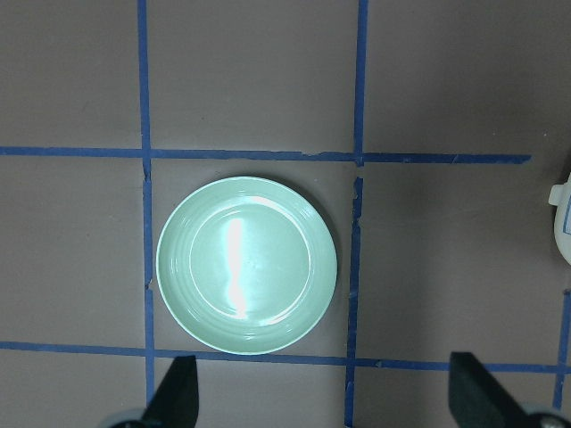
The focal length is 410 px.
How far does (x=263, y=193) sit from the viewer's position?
46.9 centimetres

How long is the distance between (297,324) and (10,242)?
36.1 cm

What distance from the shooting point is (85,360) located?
20.19 inches

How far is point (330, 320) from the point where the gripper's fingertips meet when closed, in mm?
338

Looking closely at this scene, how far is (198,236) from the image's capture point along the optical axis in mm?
481

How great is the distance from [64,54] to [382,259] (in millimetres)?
432

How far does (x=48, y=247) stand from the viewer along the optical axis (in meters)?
0.497

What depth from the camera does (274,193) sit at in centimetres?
46.8

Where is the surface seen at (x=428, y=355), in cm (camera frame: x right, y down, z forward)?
(16.5, 16.8, 48.8)

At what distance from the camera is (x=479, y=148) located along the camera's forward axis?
1.493 feet

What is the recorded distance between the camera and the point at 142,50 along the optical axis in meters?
0.462

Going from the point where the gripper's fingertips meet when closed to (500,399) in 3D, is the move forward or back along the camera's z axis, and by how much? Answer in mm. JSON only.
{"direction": "back", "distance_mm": 45}

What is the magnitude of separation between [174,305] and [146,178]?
15.1 cm

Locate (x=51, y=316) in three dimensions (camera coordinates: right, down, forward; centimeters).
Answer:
(-29.4, 12.7, 50.8)

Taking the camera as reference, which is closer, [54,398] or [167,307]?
[167,307]

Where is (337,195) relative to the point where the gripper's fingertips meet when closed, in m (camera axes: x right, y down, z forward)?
(0.043, -0.078, 0.310)

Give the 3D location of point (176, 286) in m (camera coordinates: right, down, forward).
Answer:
(-0.133, 0.086, 0.484)

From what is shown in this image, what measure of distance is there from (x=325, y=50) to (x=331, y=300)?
283mm

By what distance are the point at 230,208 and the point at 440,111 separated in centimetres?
25.7

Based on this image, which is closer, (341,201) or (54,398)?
(341,201)

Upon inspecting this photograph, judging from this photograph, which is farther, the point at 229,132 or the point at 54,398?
the point at 54,398

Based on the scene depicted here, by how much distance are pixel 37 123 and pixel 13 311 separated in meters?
0.234

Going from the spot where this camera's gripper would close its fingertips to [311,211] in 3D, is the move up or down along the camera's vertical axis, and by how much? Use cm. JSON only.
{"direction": "up", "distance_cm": 6.0}

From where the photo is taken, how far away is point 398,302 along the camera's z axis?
0.482m

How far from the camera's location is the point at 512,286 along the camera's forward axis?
0.472 m
